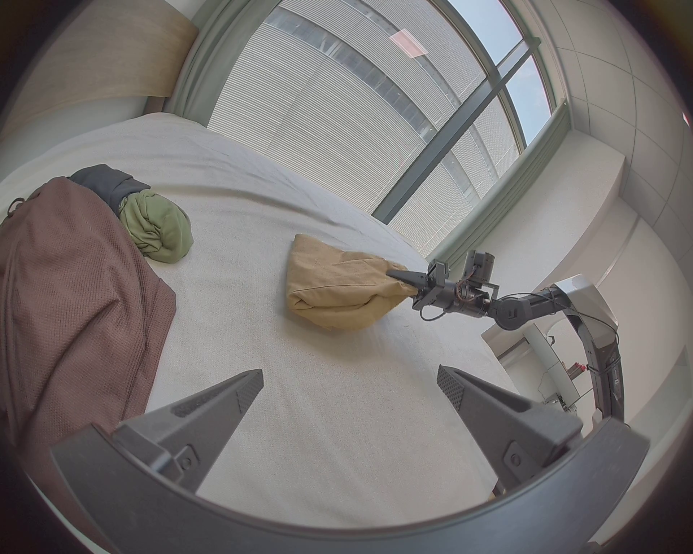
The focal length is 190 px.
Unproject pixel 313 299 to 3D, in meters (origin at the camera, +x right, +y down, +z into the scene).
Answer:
(-0.046, 0.031, 0.256)

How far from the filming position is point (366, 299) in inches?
10.68

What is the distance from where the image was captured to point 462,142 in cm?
110.4

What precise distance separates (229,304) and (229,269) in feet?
0.21

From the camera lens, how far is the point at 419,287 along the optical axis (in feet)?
1.02

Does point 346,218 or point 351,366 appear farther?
point 346,218

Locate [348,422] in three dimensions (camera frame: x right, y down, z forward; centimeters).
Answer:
(0.2, 18.3, 19.9)

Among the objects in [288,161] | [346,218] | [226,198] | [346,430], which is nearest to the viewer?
[346,430]

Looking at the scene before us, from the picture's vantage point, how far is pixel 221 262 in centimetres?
25.1

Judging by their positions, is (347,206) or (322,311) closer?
(322,311)

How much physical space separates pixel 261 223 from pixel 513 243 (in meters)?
2.18

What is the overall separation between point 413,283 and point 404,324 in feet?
0.60

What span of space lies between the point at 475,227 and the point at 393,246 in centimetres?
119.1

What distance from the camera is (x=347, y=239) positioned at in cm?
63.8

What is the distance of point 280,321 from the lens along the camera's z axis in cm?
25.2

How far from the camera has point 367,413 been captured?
0.732 feet

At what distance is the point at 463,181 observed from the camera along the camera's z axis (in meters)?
1.35

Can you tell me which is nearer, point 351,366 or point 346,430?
point 346,430

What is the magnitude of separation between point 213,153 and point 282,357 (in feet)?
2.32

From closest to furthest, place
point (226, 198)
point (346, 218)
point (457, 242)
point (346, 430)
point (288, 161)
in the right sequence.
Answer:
1. point (346, 430)
2. point (226, 198)
3. point (346, 218)
4. point (288, 161)
5. point (457, 242)

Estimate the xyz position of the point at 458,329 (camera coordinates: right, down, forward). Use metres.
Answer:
(0.477, 0.221, 0.712)

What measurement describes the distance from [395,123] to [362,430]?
4.959 ft

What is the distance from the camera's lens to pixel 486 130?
105.0cm
